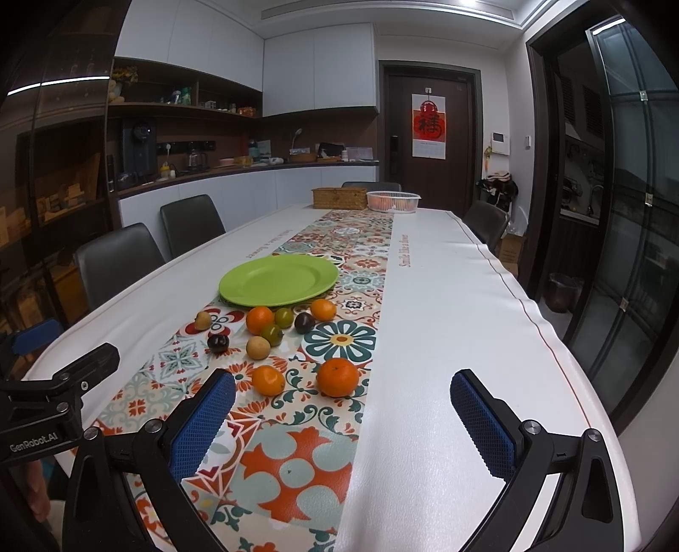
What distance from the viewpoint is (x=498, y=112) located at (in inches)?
65.72

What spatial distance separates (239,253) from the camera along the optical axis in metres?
0.646

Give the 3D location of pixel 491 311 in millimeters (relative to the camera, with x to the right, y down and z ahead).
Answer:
(243, 31, 383)

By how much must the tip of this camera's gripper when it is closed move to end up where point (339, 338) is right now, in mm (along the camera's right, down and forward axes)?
(-6, 22, 201)

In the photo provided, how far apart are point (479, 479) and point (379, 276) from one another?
398 millimetres

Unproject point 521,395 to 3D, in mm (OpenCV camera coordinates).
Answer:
(196, 114, 225)

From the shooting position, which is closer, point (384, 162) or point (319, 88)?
point (319, 88)

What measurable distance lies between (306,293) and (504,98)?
2652mm

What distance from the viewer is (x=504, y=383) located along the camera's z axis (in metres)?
0.244

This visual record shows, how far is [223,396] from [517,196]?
2.400 m

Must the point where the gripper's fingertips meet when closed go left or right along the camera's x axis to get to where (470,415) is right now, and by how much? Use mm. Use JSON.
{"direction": "right", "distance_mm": 48}

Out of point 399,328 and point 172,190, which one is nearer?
point 399,328

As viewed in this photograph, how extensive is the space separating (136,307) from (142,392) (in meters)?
0.263

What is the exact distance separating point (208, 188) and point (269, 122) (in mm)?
1283

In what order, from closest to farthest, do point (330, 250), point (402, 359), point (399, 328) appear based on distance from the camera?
point (402, 359) < point (399, 328) < point (330, 250)

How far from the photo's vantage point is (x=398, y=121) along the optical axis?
82.66 inches

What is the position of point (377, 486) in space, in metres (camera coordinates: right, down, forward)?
(0.026, 0.148, 0.159)

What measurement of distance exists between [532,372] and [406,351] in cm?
16.9

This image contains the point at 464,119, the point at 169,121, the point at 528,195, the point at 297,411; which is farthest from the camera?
the point at 464,119

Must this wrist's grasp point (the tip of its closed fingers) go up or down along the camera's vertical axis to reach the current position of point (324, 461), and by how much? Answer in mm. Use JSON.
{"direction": "down", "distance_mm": 101}

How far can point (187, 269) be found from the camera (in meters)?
0.566

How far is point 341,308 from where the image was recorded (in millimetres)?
397

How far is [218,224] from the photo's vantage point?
1.299 meters

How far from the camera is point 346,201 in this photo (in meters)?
1.181

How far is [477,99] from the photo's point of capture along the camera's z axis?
166.7cm

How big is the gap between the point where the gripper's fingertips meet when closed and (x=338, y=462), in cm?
11.3

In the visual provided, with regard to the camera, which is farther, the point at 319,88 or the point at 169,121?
the point at 319,88
